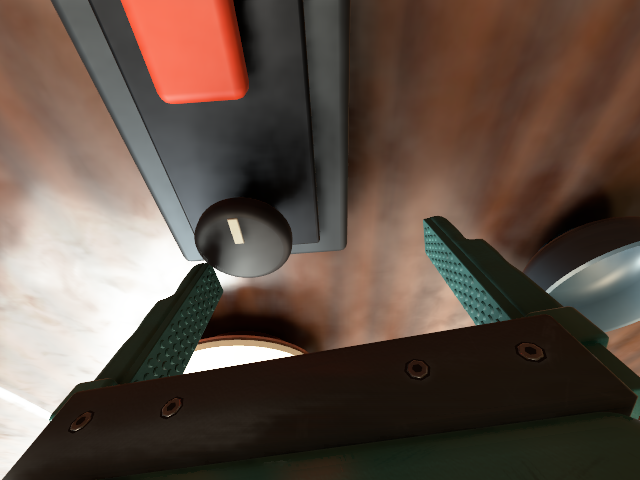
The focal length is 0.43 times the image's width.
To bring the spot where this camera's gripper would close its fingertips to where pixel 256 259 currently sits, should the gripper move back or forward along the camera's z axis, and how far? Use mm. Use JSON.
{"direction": "back", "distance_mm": 23}

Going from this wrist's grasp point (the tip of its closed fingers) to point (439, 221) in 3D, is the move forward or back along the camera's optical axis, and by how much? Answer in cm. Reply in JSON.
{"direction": "back", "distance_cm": 1.8}

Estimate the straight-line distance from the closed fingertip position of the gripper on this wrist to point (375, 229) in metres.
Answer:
0.066

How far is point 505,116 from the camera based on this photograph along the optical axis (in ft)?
0.511

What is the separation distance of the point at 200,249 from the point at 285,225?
0.125 feet

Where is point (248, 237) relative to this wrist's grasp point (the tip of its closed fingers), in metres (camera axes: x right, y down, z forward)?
(-0.028, -0.010, -0.032)

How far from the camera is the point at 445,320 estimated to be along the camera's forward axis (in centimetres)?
28.7

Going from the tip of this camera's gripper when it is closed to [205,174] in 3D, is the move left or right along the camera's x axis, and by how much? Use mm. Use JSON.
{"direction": "left", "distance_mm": 50}

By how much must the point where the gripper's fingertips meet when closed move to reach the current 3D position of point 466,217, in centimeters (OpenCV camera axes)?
(10.3, -2.5, 4.8)

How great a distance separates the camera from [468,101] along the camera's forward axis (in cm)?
14.9

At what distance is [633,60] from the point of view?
14.2 centimetres

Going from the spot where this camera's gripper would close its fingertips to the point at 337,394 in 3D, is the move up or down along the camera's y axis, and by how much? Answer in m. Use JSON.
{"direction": "down", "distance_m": 0.020}

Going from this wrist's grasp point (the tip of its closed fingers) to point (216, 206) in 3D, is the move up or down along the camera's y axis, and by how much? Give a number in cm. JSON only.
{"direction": "up", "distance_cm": 2.2}

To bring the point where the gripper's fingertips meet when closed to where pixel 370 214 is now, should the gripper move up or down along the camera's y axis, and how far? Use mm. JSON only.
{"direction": "up", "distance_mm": 26}

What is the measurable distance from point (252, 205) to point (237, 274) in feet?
0.124

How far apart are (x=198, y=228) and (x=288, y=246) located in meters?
0.037

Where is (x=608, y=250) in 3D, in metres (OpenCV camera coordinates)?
(0.167, 0.006, 0.167)

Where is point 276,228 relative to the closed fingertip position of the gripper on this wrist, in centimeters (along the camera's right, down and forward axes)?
(-1.6, -1.4, -3.4)

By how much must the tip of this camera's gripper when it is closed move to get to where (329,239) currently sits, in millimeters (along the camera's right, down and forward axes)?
(7, -9, 15)

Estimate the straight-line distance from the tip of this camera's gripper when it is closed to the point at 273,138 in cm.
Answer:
6.3
